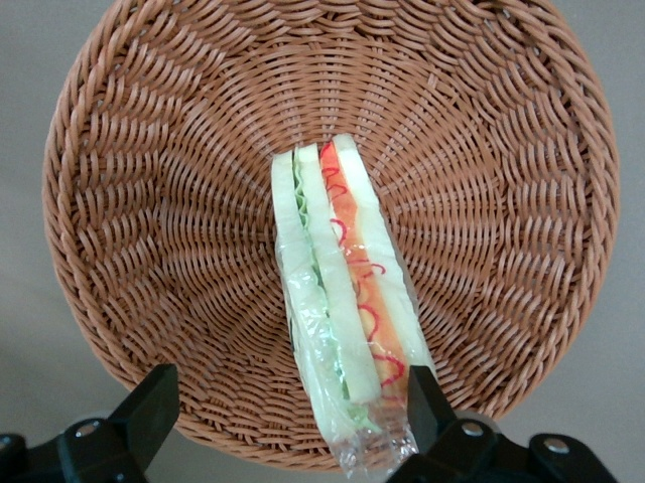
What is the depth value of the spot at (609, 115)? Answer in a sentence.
It's roughly 7.4 inches from the lens.
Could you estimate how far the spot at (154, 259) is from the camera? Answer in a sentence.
That's 9.9 inches.
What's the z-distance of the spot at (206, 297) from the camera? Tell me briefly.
Somewhere near 10.0 inches.
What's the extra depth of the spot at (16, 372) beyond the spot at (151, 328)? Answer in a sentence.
The spot at (16, 372) is farther by 1.9 inches.
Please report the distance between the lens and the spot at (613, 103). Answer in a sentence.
The spot at (613, 103) sits about 9.1 inches away.
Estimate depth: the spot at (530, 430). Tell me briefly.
Somewhere near 11.3 inches.
